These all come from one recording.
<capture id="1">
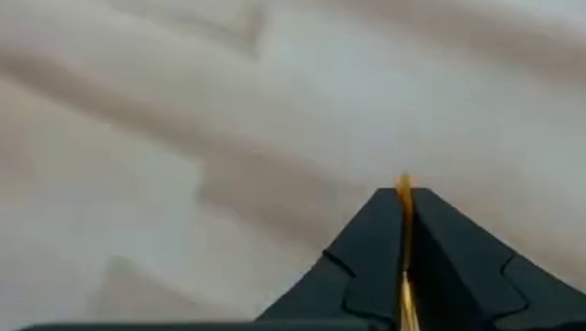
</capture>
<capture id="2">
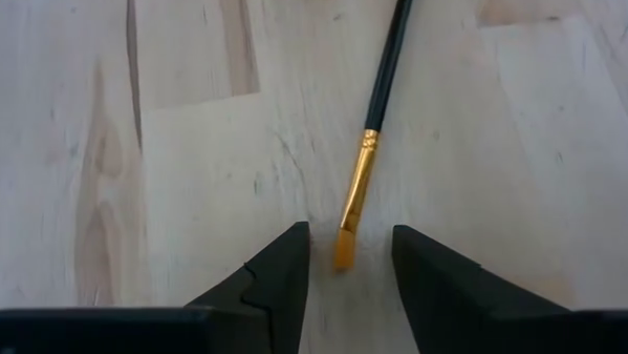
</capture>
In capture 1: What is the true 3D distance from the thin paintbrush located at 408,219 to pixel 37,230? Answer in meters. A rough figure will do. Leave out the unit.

0.17

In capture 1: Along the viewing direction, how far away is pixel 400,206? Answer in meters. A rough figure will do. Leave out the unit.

0.09

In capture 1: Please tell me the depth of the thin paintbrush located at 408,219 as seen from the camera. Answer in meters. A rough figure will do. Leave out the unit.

0.09

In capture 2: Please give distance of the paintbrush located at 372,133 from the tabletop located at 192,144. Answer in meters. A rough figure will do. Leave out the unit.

0.06

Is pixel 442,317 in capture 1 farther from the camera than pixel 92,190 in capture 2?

no

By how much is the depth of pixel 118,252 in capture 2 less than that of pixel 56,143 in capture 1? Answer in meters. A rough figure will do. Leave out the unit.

0.11

